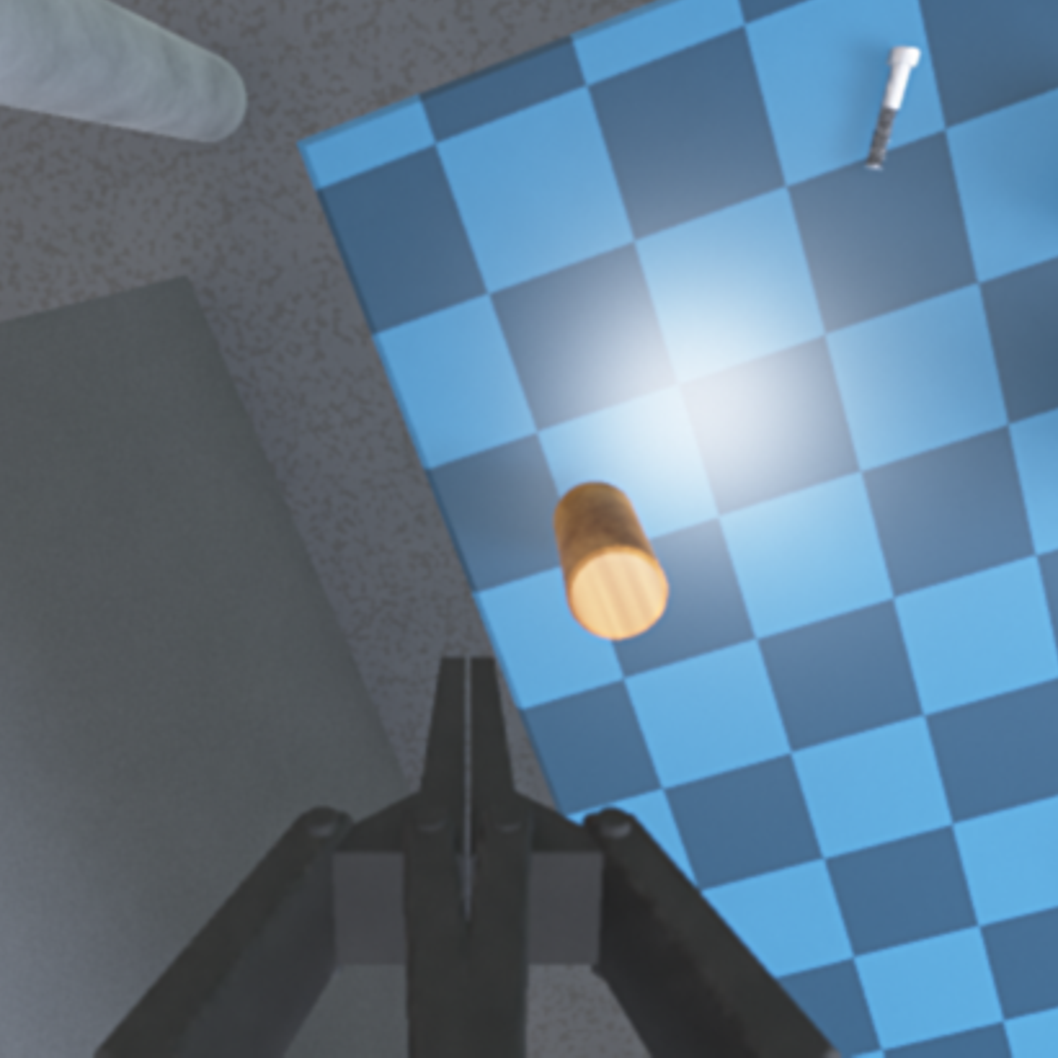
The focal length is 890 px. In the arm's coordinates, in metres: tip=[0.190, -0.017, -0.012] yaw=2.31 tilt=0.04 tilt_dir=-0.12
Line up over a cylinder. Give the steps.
Cylinder: at (607, 561)
Where the gripper would land: (474, 572)
Offset right in the image ≈ 0.028 m
Offset up in the image ≈ 0.023 m
Image right, in the arm's axes = (cos(yaw), sin(yaw)) = (cos(2.31), sin(2.31)) = (-0.674, 0.739)
Image up, in the arm's axes = (-sin(yaw), cos(yaw)) = (-0.739, -0.674)
Move = offset right * image right + offset up * image up = 0.028 * (-0.674, 0.739) + 0.023 * (-0.739, -0.674) = (-0.036, 0.005) m
Target = tip + move = (0.190, -0.017) + (-0.036, 0.005) = (0.154, -0.012) m
Distance to move = sqrt((-0.036)^2 + 0.005^2) = 0.036 m
Lined up before the move (within 0.02 m)? 0.036 >= 0.02, so no
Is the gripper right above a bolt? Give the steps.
Bolt: at (891, 101)
Where the gripper would land: (474, 572)
Offset right in the image ≈ 0.093 m
Offset up in the image ≈ 0.117 m
Image right, in the arm's axes = (cos(yaw), sin(yaw)) = (cos(2.31), sin(2.31)) = (-0.674, 0.739)
Image up, in the arm's axes = (-sin(yaw), cos(yaw)) = (-0.739, -0.674)
Move = offset right * image right + offset up * image up = 0.093 * (-0.674, 0.739) + 0.117 * (-0.739, -0.674) = (-0.149, -0.010) m
Target = tip + move = (0.190, -0.017) + (-0.149, -0.010) = (0.041, -0.027) m
Distance to move = sqrt((-0.149)^2 + (-0.010)^2) = 0.149 m
Lined up (within 0.02 m)? 0.149 >= 0.02, so no
